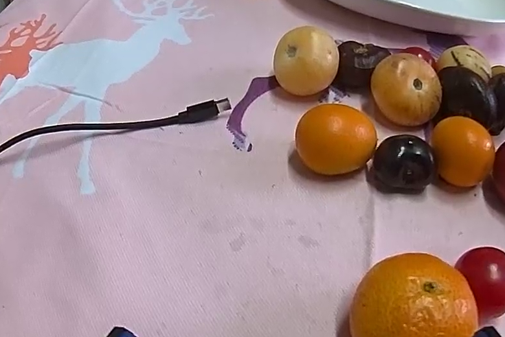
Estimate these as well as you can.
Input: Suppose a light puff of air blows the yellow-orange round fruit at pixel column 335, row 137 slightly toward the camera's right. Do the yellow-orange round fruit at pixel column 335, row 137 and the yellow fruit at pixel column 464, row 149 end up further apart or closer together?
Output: closer together
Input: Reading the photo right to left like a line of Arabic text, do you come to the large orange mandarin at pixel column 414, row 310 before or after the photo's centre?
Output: before
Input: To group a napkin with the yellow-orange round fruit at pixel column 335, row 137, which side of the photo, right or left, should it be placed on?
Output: right
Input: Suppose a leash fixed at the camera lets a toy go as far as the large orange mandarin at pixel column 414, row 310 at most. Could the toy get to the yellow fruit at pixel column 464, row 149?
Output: no
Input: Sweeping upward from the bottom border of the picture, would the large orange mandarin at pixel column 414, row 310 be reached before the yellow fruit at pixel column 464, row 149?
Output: yes
